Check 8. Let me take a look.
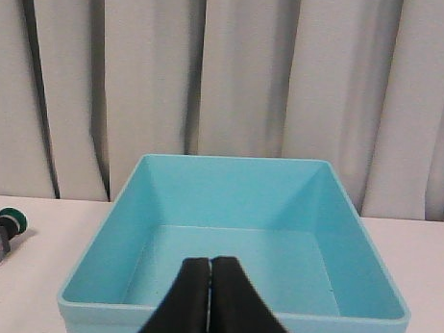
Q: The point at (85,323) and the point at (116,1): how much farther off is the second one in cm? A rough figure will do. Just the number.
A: 25
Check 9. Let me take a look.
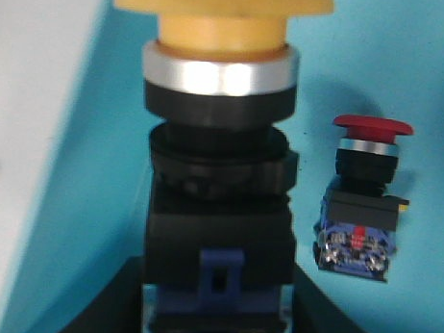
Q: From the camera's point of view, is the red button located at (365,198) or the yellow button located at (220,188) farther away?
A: red button
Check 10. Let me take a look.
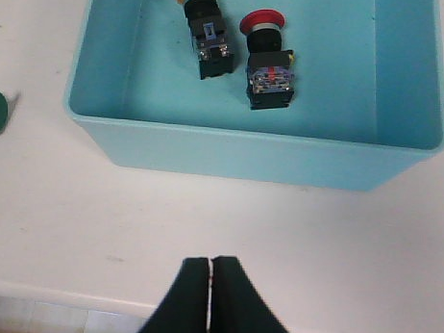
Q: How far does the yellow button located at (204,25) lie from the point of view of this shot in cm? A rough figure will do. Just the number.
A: 39
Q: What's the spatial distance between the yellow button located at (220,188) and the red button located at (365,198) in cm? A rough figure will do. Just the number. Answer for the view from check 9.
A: 15
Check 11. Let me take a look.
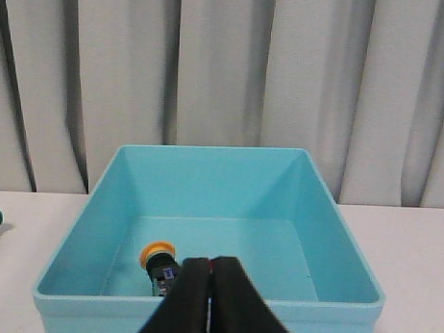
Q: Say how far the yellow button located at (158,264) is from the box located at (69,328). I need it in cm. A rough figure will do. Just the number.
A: 15
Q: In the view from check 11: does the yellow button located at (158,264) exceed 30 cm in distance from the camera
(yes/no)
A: Yes
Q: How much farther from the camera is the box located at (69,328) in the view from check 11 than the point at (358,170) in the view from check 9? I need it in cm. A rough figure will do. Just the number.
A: 9
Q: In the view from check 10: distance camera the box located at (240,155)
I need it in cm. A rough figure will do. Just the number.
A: 32
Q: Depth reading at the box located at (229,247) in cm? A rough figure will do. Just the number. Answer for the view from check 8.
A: 57
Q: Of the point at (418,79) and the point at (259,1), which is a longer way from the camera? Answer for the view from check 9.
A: point at (418,79)
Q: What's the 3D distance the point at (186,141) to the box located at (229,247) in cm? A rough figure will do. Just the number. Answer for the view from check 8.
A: 17
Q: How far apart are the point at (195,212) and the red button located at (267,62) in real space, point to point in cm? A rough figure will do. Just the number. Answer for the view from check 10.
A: 13
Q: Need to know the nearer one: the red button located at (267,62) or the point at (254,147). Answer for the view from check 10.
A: point at (254,147)
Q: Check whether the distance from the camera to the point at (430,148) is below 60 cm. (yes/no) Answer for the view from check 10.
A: Yes
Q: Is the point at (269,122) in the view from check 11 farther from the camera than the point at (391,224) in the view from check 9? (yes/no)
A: Yes
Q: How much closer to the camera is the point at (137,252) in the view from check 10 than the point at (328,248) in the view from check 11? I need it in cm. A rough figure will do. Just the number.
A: 8
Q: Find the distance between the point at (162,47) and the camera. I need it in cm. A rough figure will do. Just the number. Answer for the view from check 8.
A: 58
